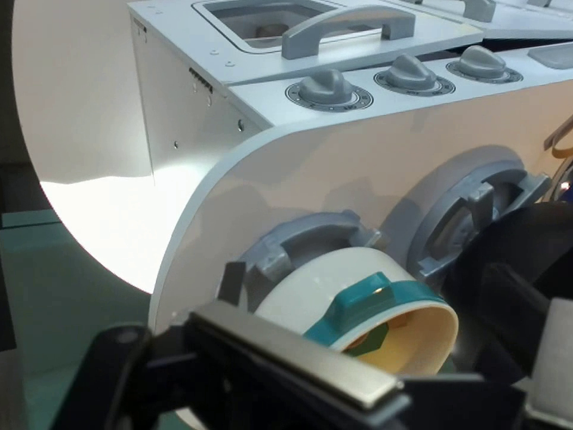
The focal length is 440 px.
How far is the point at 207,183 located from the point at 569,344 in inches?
6.78

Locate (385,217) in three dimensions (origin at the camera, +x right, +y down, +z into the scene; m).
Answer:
(0.070, 0.002, 0.311)

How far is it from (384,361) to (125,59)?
1.646 ft

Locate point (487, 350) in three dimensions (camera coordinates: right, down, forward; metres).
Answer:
(0.176, 0.119, 0.383)

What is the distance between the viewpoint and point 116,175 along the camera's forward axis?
2.186 ft

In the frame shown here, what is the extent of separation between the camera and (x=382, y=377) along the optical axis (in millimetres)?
81

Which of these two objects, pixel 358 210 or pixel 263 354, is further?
pixel 358 210

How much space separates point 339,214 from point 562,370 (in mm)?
195

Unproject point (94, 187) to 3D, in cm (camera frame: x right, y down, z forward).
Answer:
(-29.0, -4.2, 65.9)

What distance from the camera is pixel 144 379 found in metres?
0.09

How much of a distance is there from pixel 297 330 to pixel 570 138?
0.992ft

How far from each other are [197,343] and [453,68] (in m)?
0.33

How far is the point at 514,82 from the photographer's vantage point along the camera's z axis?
31.9 centimetres

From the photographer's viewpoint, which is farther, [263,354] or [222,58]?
[222,58]

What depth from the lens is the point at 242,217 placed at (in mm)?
245

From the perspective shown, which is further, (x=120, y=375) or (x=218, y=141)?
(x=218, y=141)

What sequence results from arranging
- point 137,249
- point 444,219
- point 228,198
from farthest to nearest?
point 137,249 > point 444,219 > point 228,198

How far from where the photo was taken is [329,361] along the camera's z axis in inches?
3.42

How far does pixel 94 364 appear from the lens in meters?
0.09

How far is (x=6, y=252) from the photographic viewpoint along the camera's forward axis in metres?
0.97

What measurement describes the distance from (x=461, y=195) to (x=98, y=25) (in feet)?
1.59

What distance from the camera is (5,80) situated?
1122 mm

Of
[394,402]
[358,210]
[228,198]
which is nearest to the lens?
[394,402]
